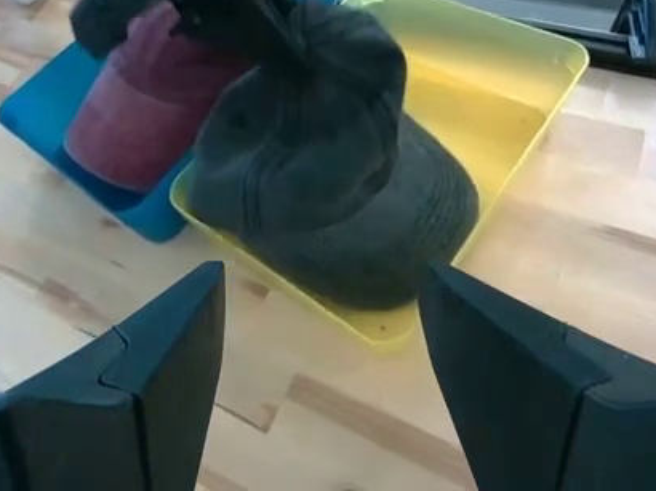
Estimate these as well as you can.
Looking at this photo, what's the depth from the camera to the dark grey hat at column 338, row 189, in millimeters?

302 mm

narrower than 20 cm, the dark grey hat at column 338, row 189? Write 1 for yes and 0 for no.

1

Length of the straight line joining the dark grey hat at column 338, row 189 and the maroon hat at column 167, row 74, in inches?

6.7 in

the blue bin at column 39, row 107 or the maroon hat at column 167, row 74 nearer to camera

The maroon hat

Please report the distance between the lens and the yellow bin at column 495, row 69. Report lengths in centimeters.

41.9 cm

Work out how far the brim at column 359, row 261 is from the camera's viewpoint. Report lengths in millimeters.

321 mm

